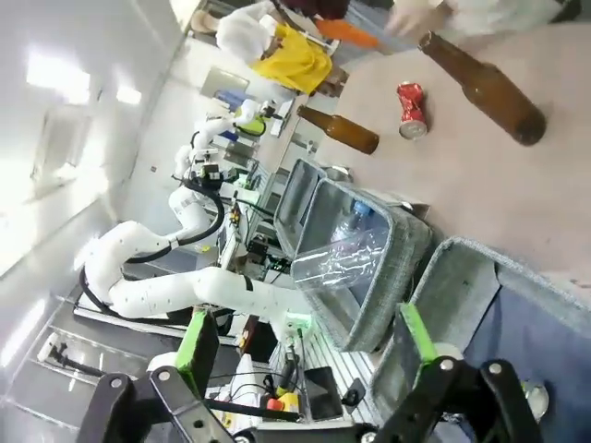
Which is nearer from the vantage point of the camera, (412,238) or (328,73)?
(412,238)

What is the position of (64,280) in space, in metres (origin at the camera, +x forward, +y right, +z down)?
(3.399, -2.861, 0.643)

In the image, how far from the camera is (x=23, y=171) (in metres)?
2.18

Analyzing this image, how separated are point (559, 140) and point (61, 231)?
4.10 metres

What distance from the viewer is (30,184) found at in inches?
92.18

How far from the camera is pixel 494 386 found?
0.257 feet

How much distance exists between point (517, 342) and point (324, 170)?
0.58 meters

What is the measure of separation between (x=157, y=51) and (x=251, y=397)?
16.141 feet

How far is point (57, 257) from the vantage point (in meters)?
3.15

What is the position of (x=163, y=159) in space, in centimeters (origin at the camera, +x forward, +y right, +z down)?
(510.6, -216.7, -112.2)

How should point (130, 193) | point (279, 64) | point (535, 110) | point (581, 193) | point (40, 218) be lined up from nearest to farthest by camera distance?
point (581, 193) → point (535, 110) → point (279, 64) → point (40, 218) → point (130, 193)

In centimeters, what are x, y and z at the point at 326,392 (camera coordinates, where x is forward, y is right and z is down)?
(71.2, 6.9, 38.3)

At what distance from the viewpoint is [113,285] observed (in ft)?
2.87

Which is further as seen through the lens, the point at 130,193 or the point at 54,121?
the point at 130,193

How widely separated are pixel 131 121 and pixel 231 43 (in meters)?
2.79

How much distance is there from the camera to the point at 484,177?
403mm

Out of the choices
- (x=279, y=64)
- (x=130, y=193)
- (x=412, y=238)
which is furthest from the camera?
(x=130, y=193)

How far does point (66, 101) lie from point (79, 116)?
0.36m

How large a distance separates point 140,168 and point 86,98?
221.0 cm

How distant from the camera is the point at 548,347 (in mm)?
244

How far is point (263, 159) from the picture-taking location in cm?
283.6

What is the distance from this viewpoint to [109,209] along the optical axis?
4.43 metres

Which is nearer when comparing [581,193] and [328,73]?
[581,193]
